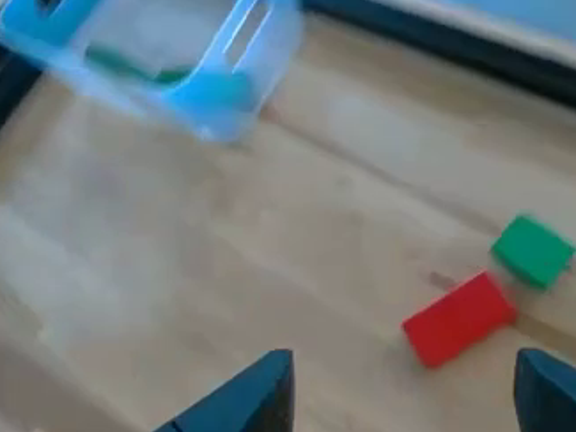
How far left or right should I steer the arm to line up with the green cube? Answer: 8.9 cm to the right
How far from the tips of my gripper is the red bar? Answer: 22.6 cm
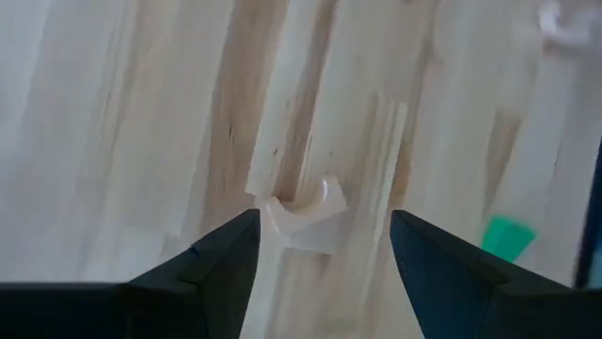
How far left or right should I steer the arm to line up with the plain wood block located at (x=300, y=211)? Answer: 1.3 cm to the left
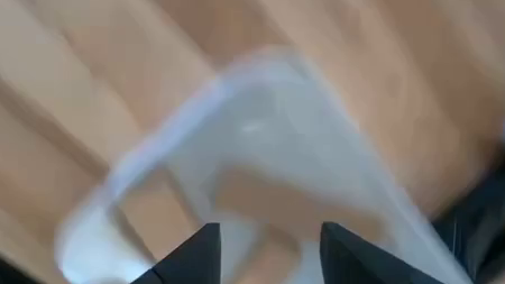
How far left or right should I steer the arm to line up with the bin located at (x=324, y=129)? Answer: 4.6 cm to the right
